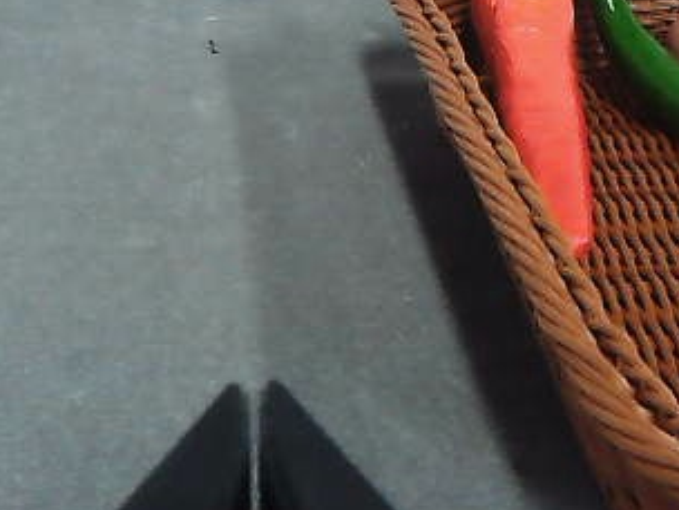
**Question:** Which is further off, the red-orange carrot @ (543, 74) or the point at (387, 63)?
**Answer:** The point at (387, 63)

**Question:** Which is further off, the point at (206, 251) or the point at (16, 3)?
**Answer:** The point at (16, 3)

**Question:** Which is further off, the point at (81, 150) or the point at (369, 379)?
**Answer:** The point at (81, 150)

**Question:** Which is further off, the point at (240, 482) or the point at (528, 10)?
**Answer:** The point at (528, 10)

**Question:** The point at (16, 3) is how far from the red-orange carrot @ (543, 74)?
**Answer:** 27.7 centimeters

